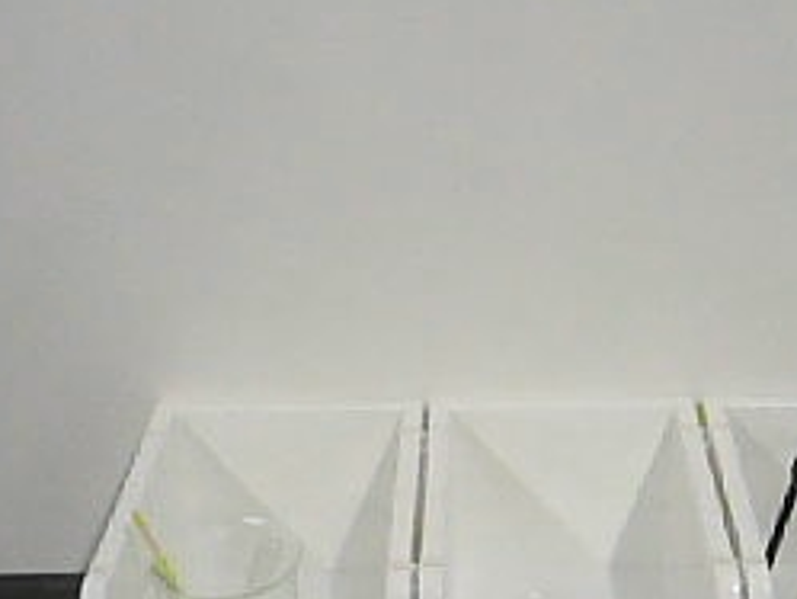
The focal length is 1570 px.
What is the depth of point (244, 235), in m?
0.868
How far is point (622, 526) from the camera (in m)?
0.934
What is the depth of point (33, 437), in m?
0.916
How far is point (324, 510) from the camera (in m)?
0.926
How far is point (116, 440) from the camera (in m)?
0.915
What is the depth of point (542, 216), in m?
0.872
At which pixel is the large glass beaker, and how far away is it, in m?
(216, 590), 0.927 m
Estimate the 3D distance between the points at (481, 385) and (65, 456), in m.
0.246
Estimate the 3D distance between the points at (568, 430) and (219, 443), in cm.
20.1
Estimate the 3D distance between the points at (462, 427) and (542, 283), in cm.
9.6
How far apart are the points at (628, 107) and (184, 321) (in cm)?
27.6
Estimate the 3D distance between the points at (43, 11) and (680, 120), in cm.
33.9
